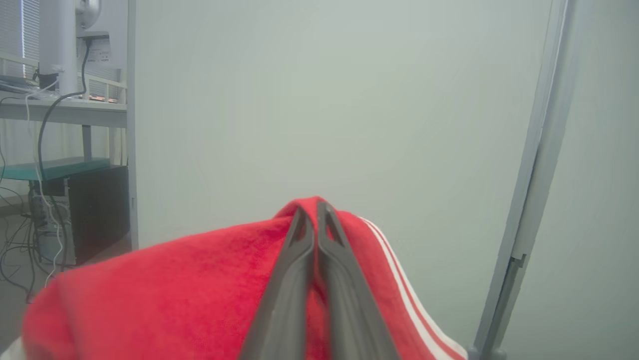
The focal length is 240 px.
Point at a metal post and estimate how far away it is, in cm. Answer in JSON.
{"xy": [529, 209], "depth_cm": 53.2}
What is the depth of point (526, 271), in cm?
54.9
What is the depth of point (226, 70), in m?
0.571
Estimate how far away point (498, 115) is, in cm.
50.6
